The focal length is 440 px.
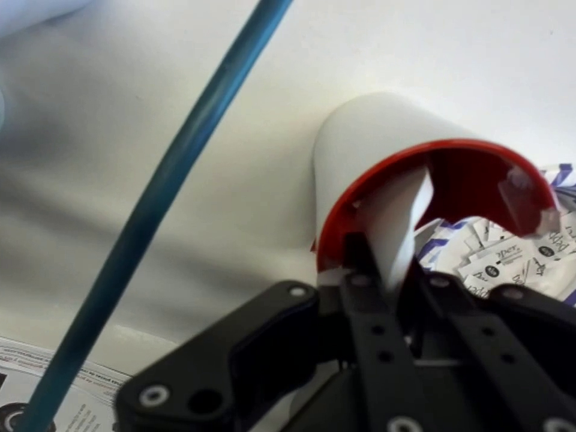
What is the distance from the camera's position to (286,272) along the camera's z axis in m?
0.29

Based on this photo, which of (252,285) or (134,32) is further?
(252,285)

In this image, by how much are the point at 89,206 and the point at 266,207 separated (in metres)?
0.11

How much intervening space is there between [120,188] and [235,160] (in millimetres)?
70

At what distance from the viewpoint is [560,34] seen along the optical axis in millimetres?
229

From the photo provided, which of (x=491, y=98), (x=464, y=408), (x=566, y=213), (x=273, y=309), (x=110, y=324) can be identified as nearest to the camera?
(x=464, y=408)

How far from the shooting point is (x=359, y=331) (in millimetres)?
96

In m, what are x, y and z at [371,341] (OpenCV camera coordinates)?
(0.018, 0.026, 0.093)

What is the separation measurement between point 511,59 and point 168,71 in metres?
0.18

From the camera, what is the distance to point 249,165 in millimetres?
257

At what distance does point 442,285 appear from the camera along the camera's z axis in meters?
0.12

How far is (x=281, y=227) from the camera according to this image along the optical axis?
0.28 m

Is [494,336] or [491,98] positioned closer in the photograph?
[494,336]

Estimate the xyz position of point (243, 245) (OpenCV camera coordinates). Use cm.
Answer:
(-2.9, 1.9, 28.3)

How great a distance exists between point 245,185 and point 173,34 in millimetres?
90

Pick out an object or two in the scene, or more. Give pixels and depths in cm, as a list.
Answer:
- broken mug [378,129]: 17.8 cm

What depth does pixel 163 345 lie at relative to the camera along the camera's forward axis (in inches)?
12.57

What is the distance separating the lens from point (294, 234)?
280 mm
